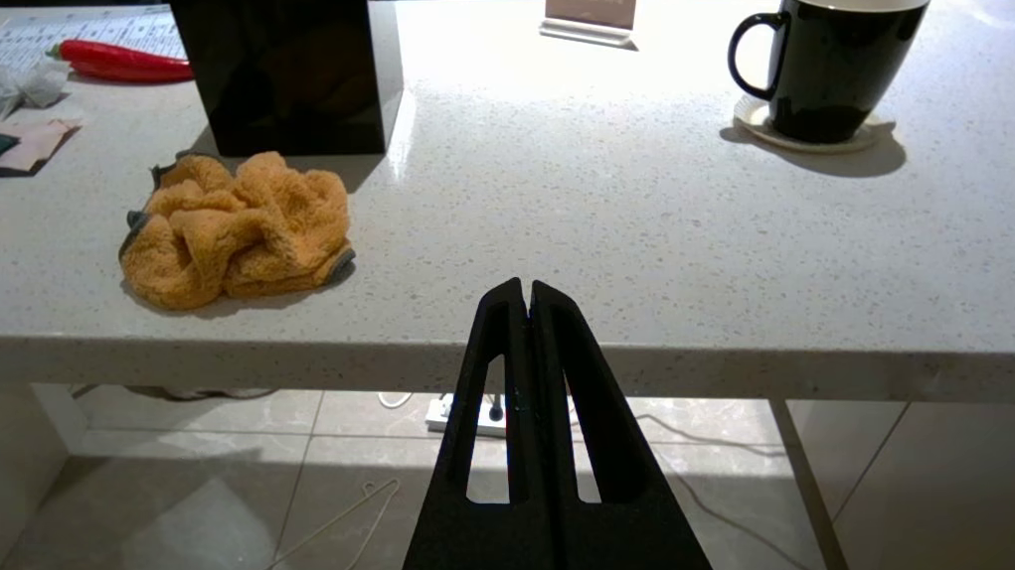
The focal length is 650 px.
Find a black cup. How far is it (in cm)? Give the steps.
Position in the image: (848, 18)
Edge pixels: (758, 14), (891, 80)
Size in the image = sqrt((891 - 758)^2 + (80 - 14)^2) = 148 px
True size ≈ 10.5 cm
Distance from the camera = focal length * true size / size in the image = 650 * 10.5 / 148 = 46.1 cm
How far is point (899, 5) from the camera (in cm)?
45.8
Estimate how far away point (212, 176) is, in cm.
40.8
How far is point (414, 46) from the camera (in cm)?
67.6
